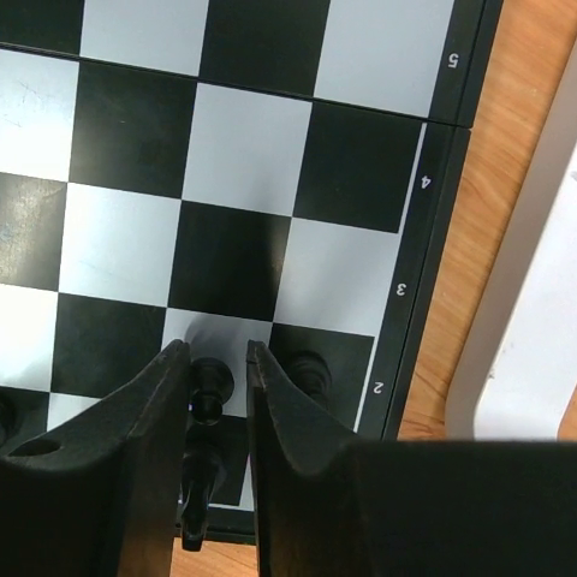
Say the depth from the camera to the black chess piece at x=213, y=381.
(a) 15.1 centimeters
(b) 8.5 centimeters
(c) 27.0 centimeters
(a) 15.1 centimeters
